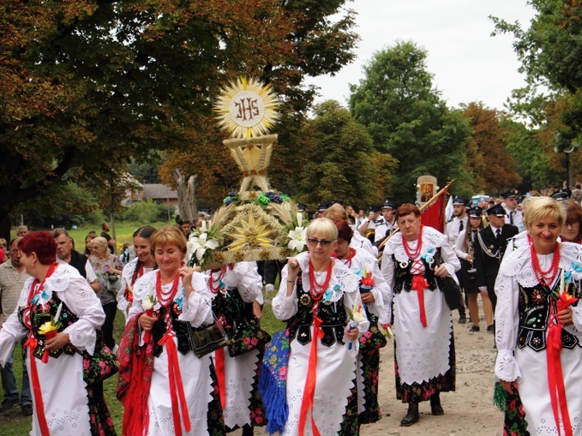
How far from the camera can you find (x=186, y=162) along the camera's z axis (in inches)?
1236

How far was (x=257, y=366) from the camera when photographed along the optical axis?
7.53m

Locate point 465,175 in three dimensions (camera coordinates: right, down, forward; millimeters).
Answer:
(14000, -3449, 61767)

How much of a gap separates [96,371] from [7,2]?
383 inches

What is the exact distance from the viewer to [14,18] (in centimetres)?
1388

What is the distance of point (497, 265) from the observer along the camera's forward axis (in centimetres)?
1245

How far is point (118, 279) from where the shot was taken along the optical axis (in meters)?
10.6

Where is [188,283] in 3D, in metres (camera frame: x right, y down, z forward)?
(-0.78, 0.50, 5.82)

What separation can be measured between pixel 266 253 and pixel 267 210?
49 centimetres

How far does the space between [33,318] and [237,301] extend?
2.05m

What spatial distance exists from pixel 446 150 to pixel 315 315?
56911 mm

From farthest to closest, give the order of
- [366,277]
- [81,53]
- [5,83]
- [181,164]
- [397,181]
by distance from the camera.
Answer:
[397,181] → [181,164] → [81,53] → [5,83] → [366,277]

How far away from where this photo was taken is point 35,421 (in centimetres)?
599

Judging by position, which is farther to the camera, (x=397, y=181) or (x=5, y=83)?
(x=397, y=181)

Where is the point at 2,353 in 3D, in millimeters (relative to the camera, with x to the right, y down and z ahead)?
(-2221, 1041, 5932)

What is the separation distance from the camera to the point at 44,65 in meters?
16.0

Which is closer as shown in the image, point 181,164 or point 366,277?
point 366,277

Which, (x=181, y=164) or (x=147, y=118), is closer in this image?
(x=147, y=118)

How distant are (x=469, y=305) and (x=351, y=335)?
8402 mm

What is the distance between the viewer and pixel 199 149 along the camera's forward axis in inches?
799

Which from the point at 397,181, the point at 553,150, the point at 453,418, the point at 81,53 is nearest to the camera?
the point at 453,418

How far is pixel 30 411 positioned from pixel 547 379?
6.21m

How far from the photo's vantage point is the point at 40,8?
47.5 ft
